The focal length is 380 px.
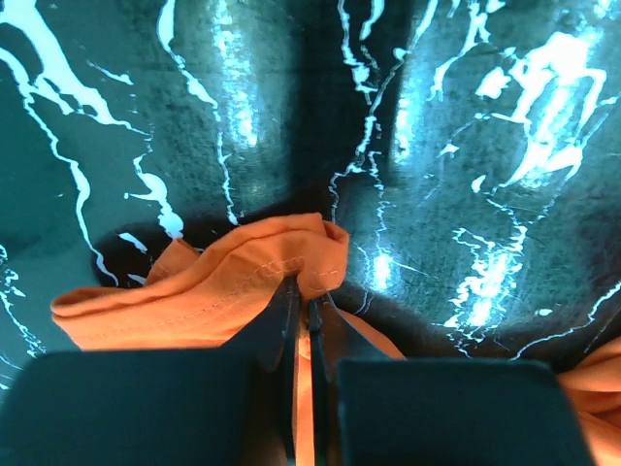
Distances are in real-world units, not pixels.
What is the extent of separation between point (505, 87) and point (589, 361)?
0.473ft

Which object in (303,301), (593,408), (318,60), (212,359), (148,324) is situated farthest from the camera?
(593,408)

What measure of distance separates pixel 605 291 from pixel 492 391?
5.90 inches

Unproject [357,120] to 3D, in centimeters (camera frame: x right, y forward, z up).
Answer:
(1.3, 10.6, 3.2)

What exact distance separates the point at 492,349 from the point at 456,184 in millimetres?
98

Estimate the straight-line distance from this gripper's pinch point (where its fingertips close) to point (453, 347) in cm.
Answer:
8.0

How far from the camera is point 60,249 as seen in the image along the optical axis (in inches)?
5.83

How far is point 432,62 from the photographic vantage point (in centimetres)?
9.4

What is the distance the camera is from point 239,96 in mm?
103

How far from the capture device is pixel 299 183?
4.76 inches

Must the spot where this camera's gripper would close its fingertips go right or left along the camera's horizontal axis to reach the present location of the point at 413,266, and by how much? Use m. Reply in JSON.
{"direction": "right", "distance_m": 0.040}

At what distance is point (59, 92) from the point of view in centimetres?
10.5

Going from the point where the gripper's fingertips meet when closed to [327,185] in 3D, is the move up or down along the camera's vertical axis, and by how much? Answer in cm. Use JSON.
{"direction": "up", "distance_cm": 3.5}

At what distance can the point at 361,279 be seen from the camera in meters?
0.15

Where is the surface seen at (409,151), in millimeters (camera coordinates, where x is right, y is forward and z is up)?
(29, 111, 25)

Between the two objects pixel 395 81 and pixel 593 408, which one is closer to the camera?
pixel 395 81

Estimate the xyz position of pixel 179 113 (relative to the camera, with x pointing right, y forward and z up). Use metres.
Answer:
(-0.038, 0.107, 0.035)

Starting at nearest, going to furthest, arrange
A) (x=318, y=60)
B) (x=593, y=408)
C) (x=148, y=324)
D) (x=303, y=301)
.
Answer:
(x=318, y=60) → (x=303, y=301) → (x=148, y=324) → (x=593, y=408)

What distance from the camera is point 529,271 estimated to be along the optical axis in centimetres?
14.0

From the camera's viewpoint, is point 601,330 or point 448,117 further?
point 601,330

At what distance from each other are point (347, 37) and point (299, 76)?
15 mm

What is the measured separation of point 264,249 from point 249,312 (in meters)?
0.03

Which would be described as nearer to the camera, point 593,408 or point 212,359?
point 212,359

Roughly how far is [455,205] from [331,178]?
0.04m

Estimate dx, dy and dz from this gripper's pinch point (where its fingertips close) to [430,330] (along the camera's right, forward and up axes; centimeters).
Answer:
(5.5, 1.9, -2.3)

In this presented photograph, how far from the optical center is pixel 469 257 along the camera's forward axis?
137mm

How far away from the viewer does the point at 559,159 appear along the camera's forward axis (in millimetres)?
110
